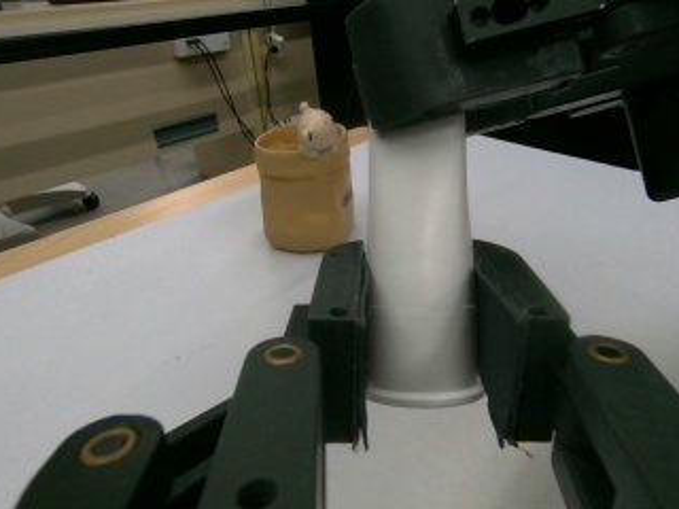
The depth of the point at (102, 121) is 1.319 metres.
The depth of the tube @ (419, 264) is 0.081 metres.
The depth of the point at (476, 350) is 0.085 metres.
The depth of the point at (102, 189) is 2.040 metres.
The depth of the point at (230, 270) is 0.339 metres.
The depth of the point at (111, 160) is 1.373 metres.
